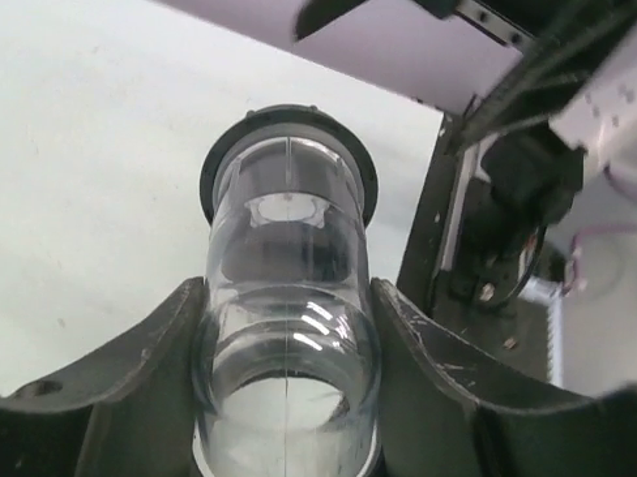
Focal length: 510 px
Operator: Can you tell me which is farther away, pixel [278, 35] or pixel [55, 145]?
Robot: pixel [278, 35]
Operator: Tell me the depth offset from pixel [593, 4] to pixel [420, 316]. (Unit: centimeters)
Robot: -9.4 cm
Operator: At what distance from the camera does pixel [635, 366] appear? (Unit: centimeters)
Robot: 50.6 cm
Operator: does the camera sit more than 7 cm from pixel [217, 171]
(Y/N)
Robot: Y
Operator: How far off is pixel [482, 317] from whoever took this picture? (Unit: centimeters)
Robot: 49.9 cm
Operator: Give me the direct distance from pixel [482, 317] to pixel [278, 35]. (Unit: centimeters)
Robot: 56.0 cm
